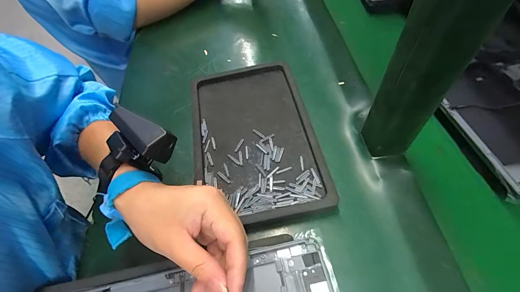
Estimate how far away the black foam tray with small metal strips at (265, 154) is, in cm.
35.8
